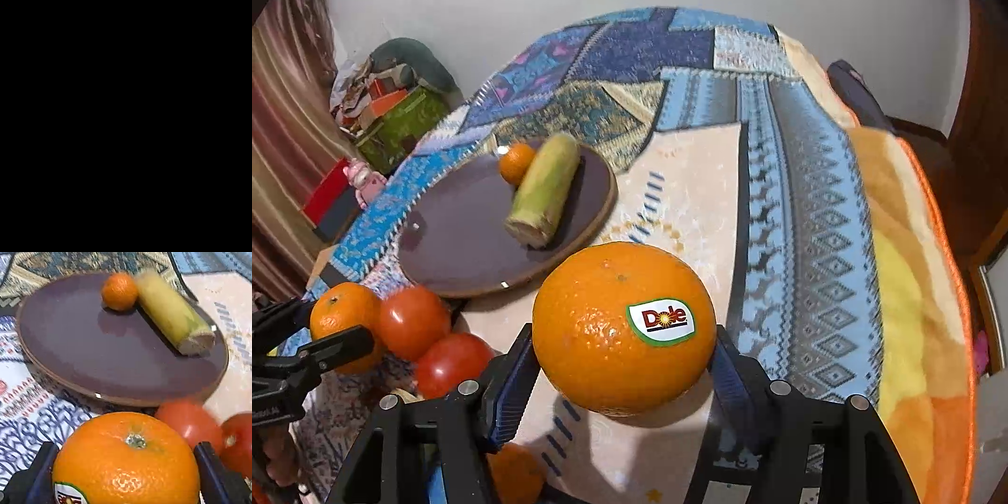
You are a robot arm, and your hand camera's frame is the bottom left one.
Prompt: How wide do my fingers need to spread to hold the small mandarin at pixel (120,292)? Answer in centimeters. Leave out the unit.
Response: 3.7

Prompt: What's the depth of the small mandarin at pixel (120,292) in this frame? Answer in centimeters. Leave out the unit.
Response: 24.2

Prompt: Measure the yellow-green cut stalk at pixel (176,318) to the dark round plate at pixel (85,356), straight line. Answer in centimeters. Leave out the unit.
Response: 8.5

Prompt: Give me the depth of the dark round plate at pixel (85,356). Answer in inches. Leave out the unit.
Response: 8.3

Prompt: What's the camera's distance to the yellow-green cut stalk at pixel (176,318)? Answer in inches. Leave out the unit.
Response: 8.7

